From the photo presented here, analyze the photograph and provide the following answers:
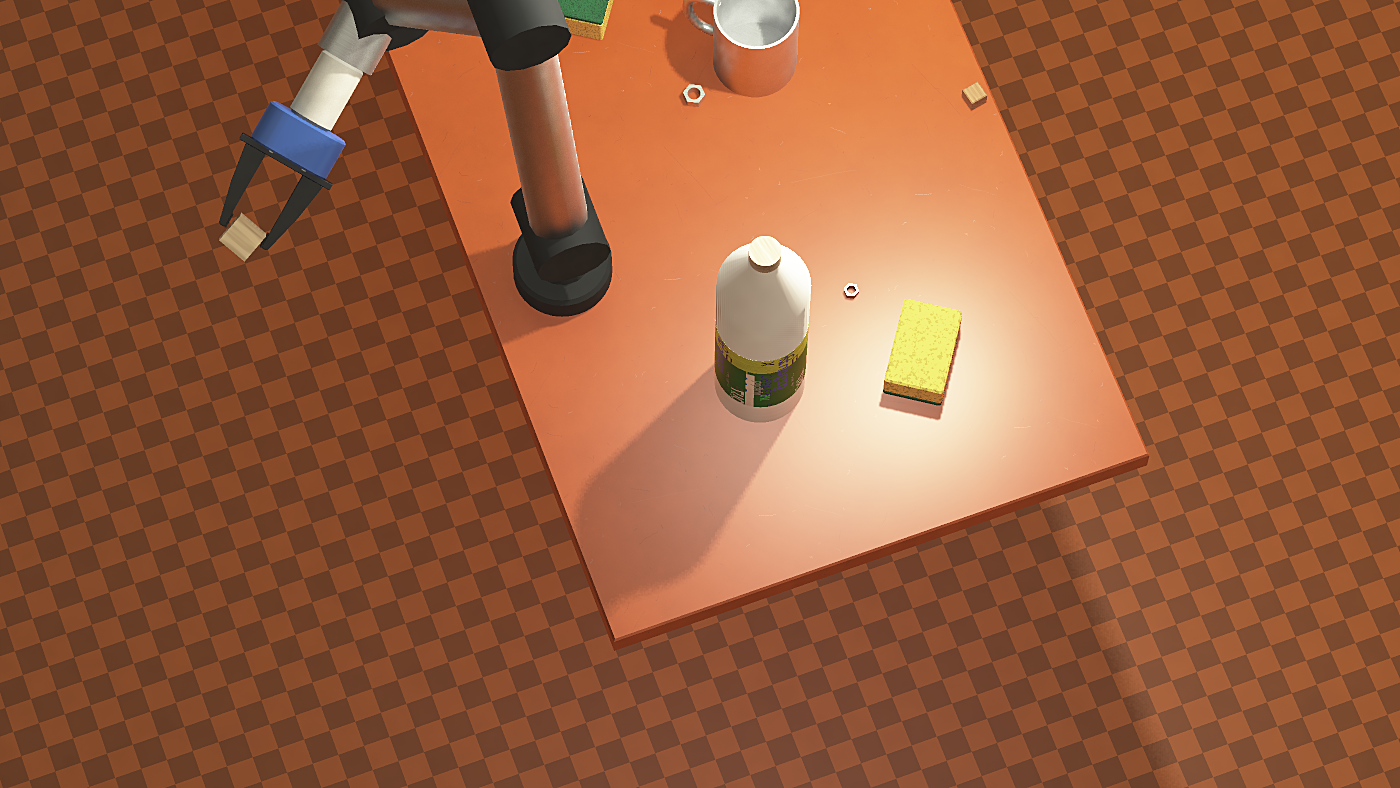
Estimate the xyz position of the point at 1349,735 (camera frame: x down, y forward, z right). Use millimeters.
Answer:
(381, 5409, 725)

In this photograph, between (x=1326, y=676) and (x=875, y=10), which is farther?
(x=1326, y=676)

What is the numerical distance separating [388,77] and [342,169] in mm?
130

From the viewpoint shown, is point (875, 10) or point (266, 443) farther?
point (266, 443)

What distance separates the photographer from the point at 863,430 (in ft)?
15.352

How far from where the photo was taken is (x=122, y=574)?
5.474 metres

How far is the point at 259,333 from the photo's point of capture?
5586mm

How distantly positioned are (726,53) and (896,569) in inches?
36.47

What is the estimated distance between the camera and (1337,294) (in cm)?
561.1

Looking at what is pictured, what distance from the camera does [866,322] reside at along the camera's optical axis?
4722 mm

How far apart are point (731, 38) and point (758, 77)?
70 mm

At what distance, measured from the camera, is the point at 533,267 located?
15.434 ft

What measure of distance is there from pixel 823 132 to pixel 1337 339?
3.345 ft

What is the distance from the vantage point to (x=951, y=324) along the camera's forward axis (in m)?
4.685

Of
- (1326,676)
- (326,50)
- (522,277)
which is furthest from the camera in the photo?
(1326,676)

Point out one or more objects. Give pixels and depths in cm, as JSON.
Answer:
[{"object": "sponge", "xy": [922, 352], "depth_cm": 467.4}, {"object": "cube", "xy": [974, 96], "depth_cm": 479.5}]

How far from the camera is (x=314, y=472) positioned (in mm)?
5521

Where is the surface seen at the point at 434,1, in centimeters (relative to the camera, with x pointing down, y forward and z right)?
(-34.5, 425.2, -23.3)
